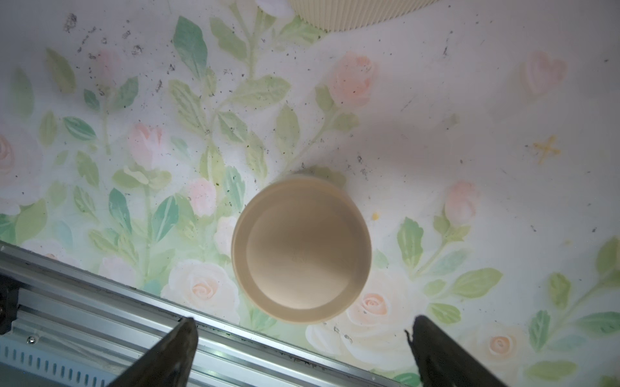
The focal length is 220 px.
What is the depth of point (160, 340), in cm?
7.6
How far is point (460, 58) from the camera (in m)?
0.20
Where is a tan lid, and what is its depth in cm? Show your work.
Pixel: (302, 251)
Endpoints: (241, 285), (362, 217)
Size in the image = sqrt((362 - 241)^2 + (285 - 217)^2) = 139 px
Real size: about 8.3 cm
Distance from the camera = focal length * real size / size in the image = 220 * 8.3 / 139 = 13.1 cm
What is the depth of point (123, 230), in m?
0.24
